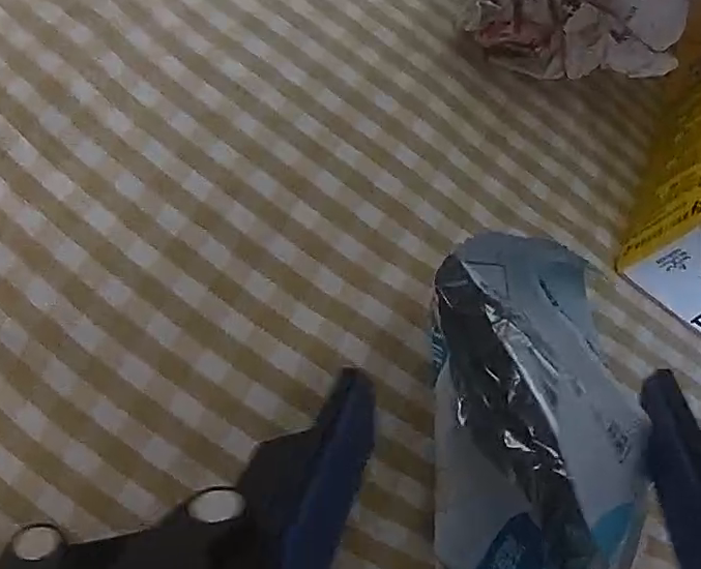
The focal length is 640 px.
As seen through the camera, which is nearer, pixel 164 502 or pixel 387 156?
pixel 164 502

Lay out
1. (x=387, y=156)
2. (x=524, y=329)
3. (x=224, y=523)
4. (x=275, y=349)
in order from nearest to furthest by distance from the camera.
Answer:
(x=224, y=523), (x=524, y=329), (x=275, y=349), (x=387, y=156)

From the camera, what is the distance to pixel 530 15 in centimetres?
15.4

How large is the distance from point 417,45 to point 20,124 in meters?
0.11

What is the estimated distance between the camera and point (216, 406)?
12.1 centimetres

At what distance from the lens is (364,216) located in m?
0.15

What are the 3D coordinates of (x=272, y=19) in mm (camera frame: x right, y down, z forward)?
(-23, -69, 158)

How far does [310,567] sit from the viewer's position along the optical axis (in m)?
0.08

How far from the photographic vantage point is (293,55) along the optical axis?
0.16 meters

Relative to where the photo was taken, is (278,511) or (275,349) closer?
(278,511)

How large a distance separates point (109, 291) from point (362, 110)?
7.7 cm

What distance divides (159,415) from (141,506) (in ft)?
0.06

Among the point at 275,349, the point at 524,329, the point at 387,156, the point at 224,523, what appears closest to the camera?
the point at 224,523

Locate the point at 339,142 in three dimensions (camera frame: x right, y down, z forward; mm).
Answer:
(-3, -34, 152)

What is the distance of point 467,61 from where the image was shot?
177mm

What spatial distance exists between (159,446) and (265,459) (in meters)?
0.03

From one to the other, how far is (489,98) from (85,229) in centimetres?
11.6

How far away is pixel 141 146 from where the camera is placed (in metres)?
0.13

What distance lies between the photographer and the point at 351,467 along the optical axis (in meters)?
0.10

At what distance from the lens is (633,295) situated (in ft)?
0.55

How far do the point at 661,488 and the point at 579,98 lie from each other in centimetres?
13.8

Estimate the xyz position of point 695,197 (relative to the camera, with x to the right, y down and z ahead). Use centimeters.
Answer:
(9.0, -2.3, 14.9)

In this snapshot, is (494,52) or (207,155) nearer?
(207,155)
